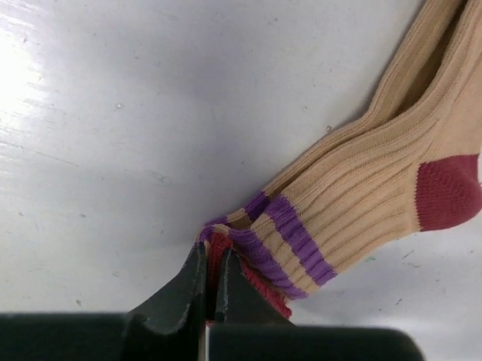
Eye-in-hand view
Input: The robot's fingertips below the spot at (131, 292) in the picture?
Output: no
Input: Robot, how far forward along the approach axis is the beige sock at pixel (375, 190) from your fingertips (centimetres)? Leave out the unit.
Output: 3.7
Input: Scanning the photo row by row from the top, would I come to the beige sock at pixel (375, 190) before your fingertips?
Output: yes
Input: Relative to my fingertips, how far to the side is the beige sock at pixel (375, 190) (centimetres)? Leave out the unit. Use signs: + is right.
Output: 7.6
